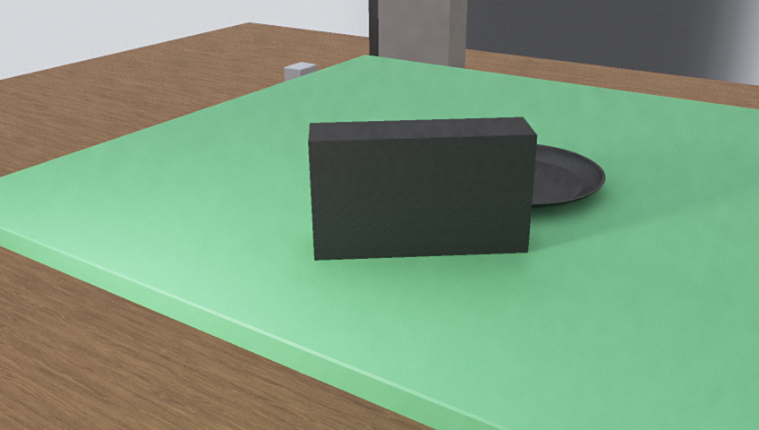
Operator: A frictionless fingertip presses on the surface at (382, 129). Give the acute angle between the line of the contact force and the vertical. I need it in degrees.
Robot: 0°
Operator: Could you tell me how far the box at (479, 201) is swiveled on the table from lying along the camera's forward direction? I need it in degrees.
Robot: 87°
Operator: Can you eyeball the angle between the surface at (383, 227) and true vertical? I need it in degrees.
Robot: 0°
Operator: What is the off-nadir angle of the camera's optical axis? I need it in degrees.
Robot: 65°
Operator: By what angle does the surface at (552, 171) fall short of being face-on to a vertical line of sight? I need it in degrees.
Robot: 0°
